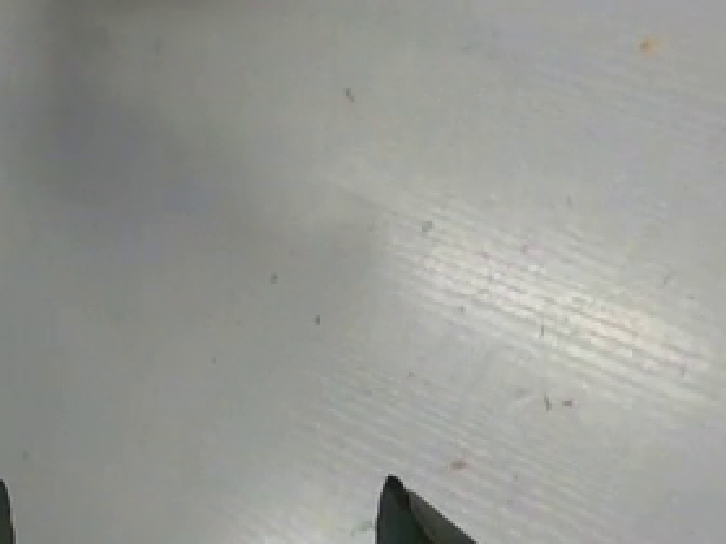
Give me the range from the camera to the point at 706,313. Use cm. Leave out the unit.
32.9
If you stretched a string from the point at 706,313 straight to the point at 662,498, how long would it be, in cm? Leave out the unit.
5.8
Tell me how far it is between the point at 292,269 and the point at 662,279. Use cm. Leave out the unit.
13.5
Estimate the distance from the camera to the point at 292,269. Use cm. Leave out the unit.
39.8
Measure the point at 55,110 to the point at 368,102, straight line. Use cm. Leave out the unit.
16.4
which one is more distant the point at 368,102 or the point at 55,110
point at 55,110
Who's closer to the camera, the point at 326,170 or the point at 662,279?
point at 662,279
